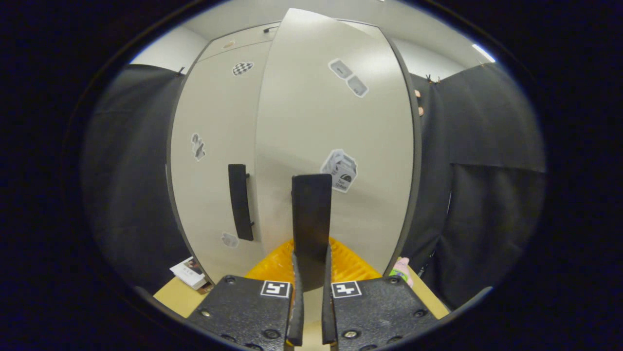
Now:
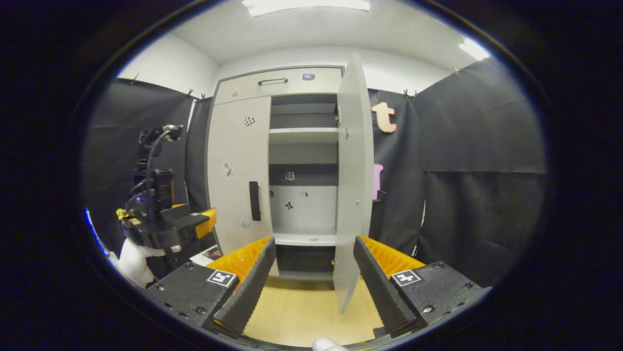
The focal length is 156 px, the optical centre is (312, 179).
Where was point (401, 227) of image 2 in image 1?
[424, 227]
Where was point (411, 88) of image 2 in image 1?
[433, 74]
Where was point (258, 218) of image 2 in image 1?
[248, 235]
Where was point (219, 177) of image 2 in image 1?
[184, 161]
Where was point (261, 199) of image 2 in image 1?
[253, 199]
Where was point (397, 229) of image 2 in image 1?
[420, 229]
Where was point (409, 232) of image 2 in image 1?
[431, 233]
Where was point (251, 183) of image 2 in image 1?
[232, 168]
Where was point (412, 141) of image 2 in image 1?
[438, 129]
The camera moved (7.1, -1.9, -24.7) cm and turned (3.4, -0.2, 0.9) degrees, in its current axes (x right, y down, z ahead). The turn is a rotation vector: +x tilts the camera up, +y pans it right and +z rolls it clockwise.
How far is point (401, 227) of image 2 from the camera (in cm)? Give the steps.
In image 1: (424, 227)
Lens distortion: too large to triangulate
Depth ≈ 106.4 cm
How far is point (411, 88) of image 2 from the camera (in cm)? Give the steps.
In image 1: (433, 74)
Lens distortion: too large to triangulate
Depth ≈ 99.8 cm
